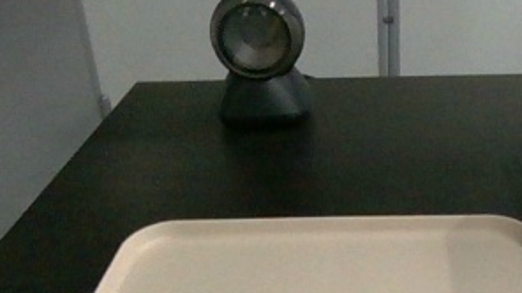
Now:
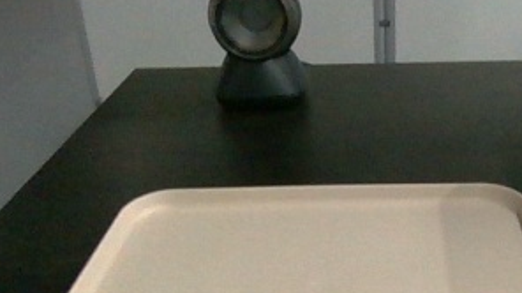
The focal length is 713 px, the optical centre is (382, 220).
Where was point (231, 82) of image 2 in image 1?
[234, 100]
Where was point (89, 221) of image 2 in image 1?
[90, 253]
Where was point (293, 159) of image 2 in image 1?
[297, 185]
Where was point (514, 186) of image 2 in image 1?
out of view
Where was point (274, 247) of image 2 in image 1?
[278, 284]
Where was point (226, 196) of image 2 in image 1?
[229, 227]
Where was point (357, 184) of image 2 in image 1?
[362, 213]
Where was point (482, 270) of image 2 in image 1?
out of view
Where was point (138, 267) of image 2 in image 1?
out of view
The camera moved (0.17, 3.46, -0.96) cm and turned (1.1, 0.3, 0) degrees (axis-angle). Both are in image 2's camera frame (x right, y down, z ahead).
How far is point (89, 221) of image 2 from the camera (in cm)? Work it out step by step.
Same point in image 1: (90, 253)
Lens distortion: small
With the camera's turn undone = (90, 253) rotated by (-1.1, -0.3, 0) degrees = (85, 267)
Disparity in y = 267 - 221 = 46 px
Pixels from centre = 267 - 220 = 47 px
Depth = (focal length · move down - pixels from centre · move ahead) / disparity = (713 · 3.46 - 47 · (-0.96)) / 46 = (2466.98 - (-45.12)) / 46 = 2512.1 / 46 = 54.6 cm
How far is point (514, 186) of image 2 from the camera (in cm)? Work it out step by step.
Same point in image 1: out of view, so can't triangulate
Estimated depth ≈ 57.1 cm
